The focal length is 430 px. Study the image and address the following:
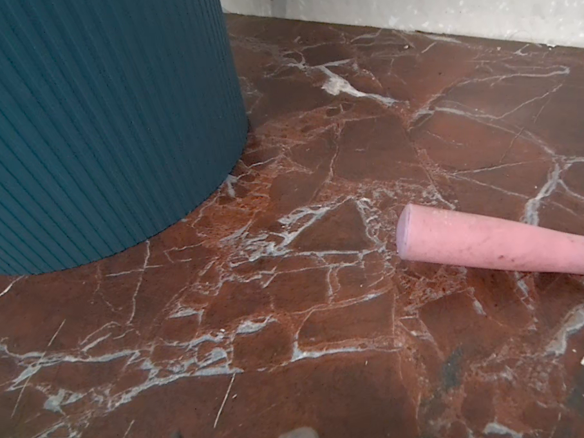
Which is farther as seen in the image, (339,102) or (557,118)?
(339,102)

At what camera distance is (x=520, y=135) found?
0.879ft

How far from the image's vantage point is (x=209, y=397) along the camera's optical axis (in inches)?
7.88

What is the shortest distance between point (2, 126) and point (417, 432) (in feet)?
0.67

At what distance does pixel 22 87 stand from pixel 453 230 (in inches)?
7.32

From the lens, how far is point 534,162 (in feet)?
0.82

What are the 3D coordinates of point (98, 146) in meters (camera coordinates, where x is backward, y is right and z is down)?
(-0.231, -0.086, -0.032)

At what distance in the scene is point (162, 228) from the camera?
276mm

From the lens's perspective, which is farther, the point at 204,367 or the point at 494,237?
the point at 204,367

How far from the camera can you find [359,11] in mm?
449

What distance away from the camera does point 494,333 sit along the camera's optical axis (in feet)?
0.60

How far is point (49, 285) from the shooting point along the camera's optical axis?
26.7 cm

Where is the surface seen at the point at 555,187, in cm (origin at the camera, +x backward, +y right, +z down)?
(-23.2, 15.6, -1.8)

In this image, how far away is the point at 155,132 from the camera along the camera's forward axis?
0.24m

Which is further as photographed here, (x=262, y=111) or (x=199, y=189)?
(x=262, y=111)

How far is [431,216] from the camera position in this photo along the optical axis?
0.19m

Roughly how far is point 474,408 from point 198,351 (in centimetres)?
12.6

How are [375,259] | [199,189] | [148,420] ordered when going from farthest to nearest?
[199,189] → [375,259] → [148,420]

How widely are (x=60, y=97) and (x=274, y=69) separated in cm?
20.2

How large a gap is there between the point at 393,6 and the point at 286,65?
137mm

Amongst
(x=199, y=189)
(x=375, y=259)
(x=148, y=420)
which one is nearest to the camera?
(x=148, y=420)

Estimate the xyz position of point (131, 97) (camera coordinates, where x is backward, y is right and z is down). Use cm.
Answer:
(-22.8, -7.2, -5.3)
